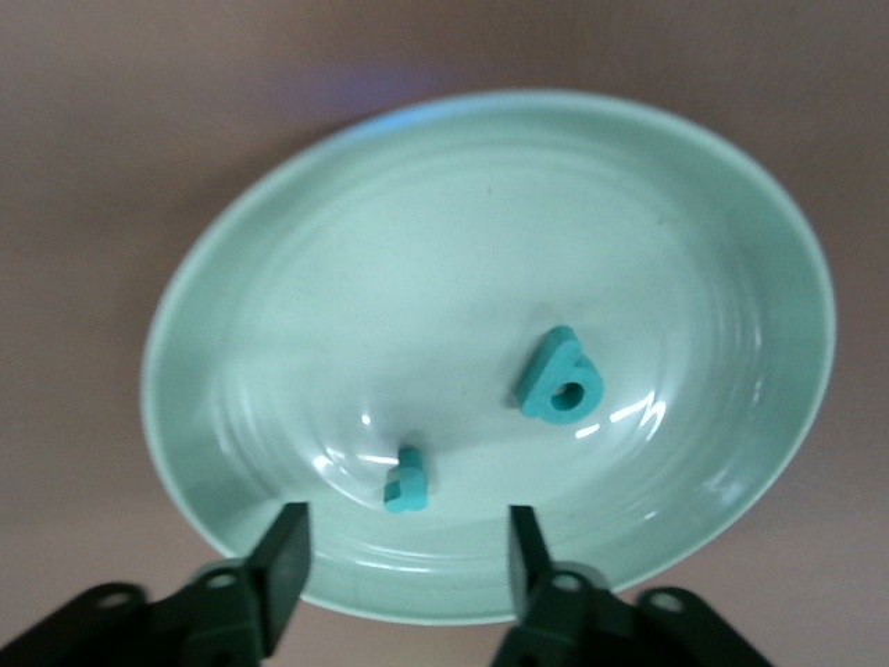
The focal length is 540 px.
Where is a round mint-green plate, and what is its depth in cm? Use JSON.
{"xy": [723, 209], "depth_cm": 13.5}
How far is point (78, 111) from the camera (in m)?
0.123
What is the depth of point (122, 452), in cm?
18.1
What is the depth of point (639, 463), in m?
0.198
